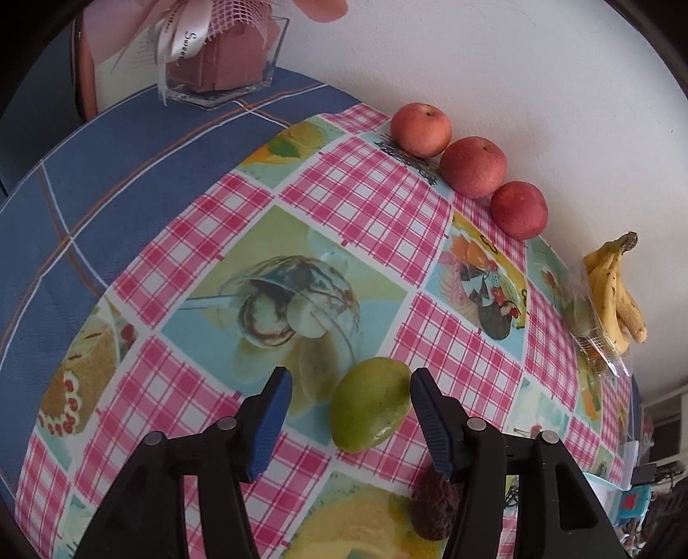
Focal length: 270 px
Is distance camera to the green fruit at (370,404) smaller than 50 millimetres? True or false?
False
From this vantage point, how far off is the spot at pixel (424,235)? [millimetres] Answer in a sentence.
The depth of the spot at pixel (424,235) is 196 millimetres.
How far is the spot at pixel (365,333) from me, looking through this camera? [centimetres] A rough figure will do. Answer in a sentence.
Seen from the camera, the spot at pixel (365,333) lies at a depth of 16 centimetres.
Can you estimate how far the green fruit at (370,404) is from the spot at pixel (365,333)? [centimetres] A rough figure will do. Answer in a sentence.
The 3D distance between the spot at pixel (365,333) and the green fruit at (370,404) comes to 5 centimetres.
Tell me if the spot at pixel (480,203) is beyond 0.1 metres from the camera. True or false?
True
